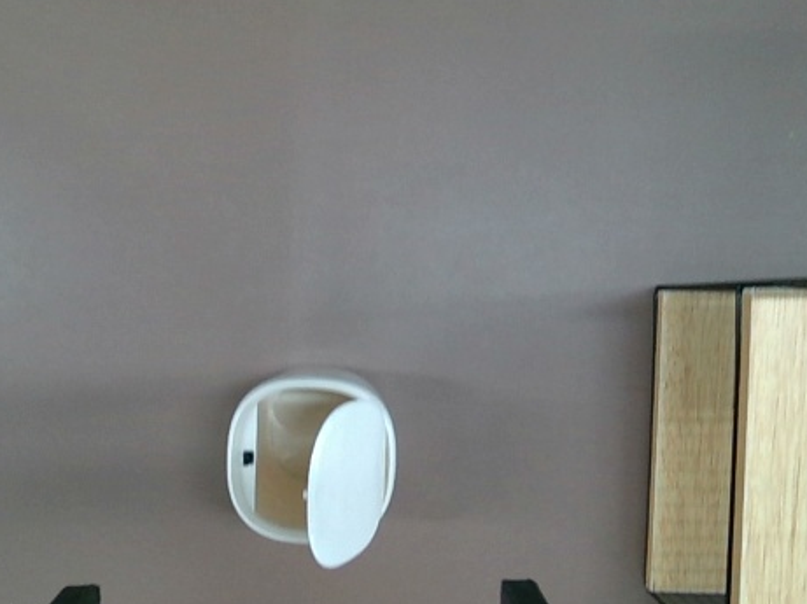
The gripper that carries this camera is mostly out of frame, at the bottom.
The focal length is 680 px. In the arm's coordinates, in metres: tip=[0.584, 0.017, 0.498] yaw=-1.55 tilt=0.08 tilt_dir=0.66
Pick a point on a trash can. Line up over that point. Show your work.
Trash can: at (321, 454)
Spot straight below the gripper: (370, 368)
Gap right in the image ≈ -0.034 m
Gap up in the image ≈ -0.050 m
Image right, in the arm's axes = (cos(yaw), sin(yaw)) = (cos(-1.55), sin(-1.55)) = (0.021, -1.000)
Image up, in the arm's axes = (-sin(yaw), cos(yaw)) = (1.000, 0.021)
Move = gap right * image right + gap up * image up = -0.034 * (0.021, -1.000) + (-0.050) * (1.000, 0.021) = (-0.051, 0.033) m
Goal = tip + move = (0.584, 0.017) + (-0.051, 0.033) = (0.533, 0.050) m
Distance to move = sqrt((-0.051)^2 + 0.033^2) = 0.061 m
Lined up before the move (within 0.02 m)? 0.061 >= 0.02, so no
